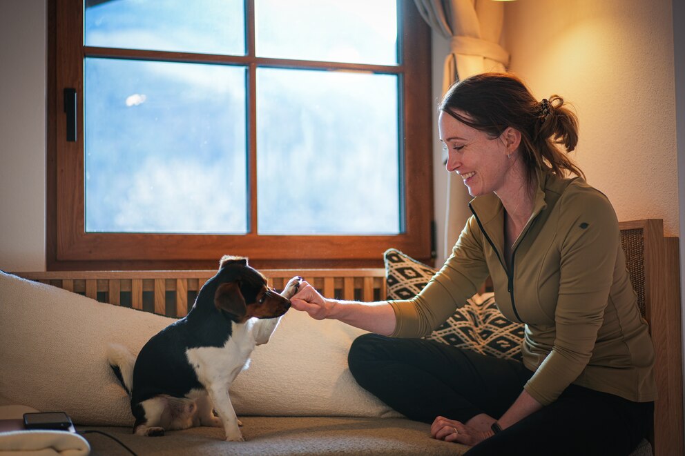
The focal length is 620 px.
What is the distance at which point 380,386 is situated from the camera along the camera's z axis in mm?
1730

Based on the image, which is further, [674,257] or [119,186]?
[119,186]

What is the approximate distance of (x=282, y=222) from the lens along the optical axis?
246cm

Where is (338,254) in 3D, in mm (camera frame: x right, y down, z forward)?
(-15, 104, 2467)

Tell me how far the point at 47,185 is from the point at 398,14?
5.01 feet

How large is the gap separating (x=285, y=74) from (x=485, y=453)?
5.67ft

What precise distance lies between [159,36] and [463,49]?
1.15 metres

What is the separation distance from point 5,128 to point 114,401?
3.45ft

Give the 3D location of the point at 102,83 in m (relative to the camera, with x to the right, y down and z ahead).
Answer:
(-0.89, -0.54, 2.30)

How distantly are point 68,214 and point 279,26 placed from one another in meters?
1.08

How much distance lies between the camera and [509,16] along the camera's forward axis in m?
2.49

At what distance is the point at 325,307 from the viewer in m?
1.58

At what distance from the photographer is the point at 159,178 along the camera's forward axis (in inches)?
92.7

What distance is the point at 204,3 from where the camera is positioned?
2414mm

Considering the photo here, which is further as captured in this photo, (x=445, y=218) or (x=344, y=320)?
(x=445, y=218)

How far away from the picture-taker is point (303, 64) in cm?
249

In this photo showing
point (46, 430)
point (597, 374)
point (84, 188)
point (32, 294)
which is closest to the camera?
point (46, 430)

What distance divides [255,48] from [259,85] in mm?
145

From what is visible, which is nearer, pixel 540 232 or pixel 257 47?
pixel 540 232

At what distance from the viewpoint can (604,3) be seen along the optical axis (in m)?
1.93

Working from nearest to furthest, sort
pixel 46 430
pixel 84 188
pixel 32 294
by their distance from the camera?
1. pixel 46 430
2. pixel 32 294
3. pixel 84 188

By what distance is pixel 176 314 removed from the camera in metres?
2.13

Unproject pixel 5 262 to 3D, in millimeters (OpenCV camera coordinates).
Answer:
(-1122, 115, 2080)
